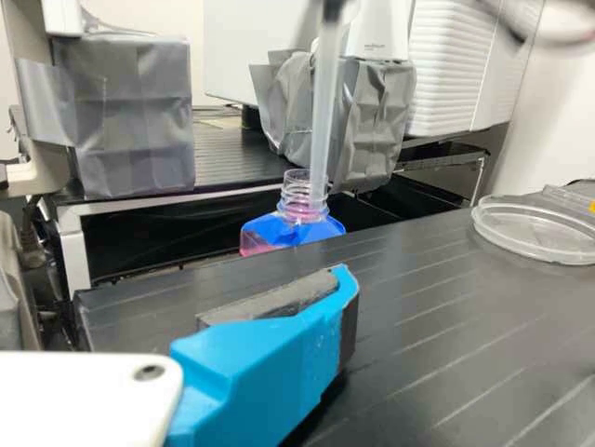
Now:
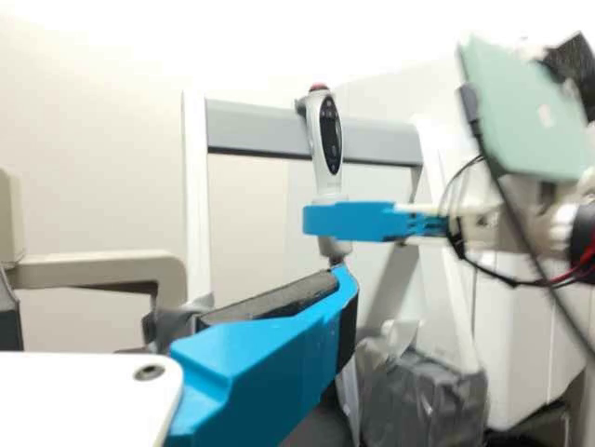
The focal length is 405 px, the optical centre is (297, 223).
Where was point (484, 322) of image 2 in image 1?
[423, 19]
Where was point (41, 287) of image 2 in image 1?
out of view
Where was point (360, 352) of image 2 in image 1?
[285, 68]
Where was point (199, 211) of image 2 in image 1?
out of view
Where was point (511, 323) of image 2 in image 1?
[451, 18]
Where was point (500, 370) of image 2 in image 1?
[430, 74]
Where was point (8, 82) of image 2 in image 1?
out of view
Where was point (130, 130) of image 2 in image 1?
out of view
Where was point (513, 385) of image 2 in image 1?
[440, 93]
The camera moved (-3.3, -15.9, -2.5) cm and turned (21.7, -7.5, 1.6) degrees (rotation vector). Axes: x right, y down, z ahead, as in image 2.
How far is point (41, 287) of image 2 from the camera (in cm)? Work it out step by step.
Same point in image 1: out of view, so can't triangulate
Depth by eye ≈ 29.5 cm
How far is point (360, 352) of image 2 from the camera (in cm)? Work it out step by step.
Same point in image 1: (285, 68)
Lens distortion: small
Without the rotation = (285, 68) rotated by (-21.7, 7.5, -1.6) degrees = (336, 228)
Shift in y = 228 − 352 = -124 px
Pixels from centre = 228 − 223 = 5 px
Depth = (focal length × move down − pixels from centre × move ahead) ÷ shift = (405 × (-15.9) − 5 × (-2.5)) ÷ (-124) = (-6439.5 − (-12.5)) ÷ (-124) = -6427 ÷ (-124) = 51.8 cm
